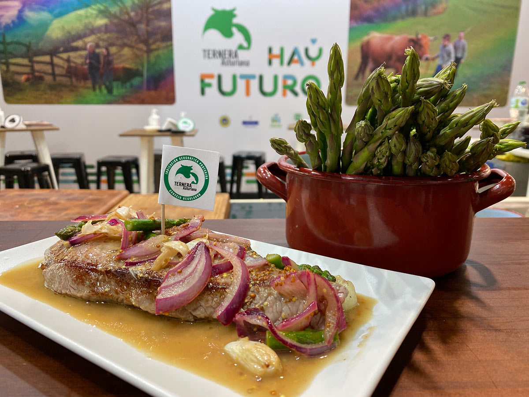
Looking at the point at column 288, row 299 and the asparagus spear seen at column 356, row 117, the one further back is the asparagus spear seen at column 356, row 117.
The point at column 397, row 120 is farther from the camera than the roasted garlic clove seen at column 254, row 357 by 2.3 inches.
From the look of it, the steak is 14.0 inches from the camera.
From the lens, the sliced red onion seen at column 268, row 324 is about 12.7 inches away.
Measured from the camera, the point at column 373, row 150 is 14.7 inches away.
